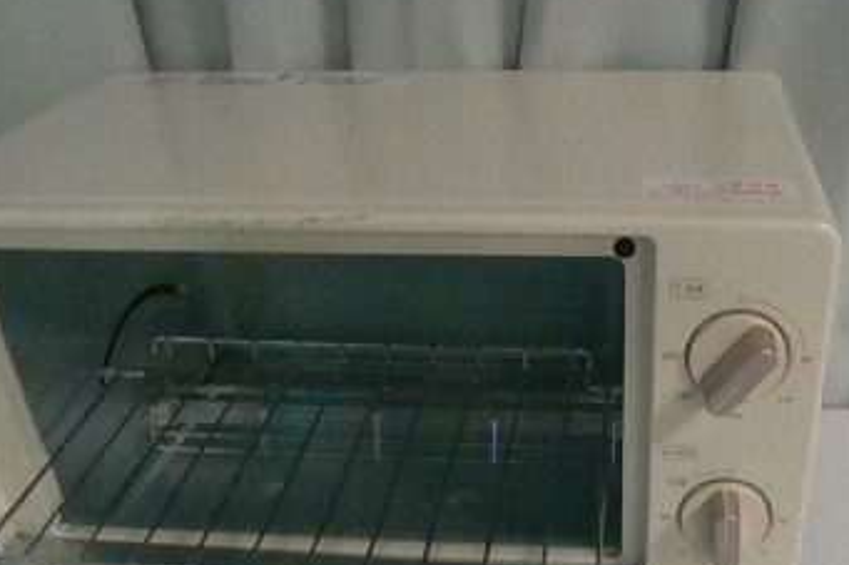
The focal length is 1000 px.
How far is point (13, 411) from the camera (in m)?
0.421
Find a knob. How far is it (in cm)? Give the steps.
Location: (738, 357)
Edges: (697, 380), (780, 329)
Apparent span = sqrt((780 - 697)^2 + (380 - 329)^2) = 97 px
Actual span ≈ 3.4 cm
Depth = focal length * actual span / apparent span = 1000 * 3.4 / 97 = 35.1 cm
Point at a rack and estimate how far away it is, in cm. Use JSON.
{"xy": [519, 419], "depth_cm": 52.5}
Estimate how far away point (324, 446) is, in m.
0.522
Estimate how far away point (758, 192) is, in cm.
35.3
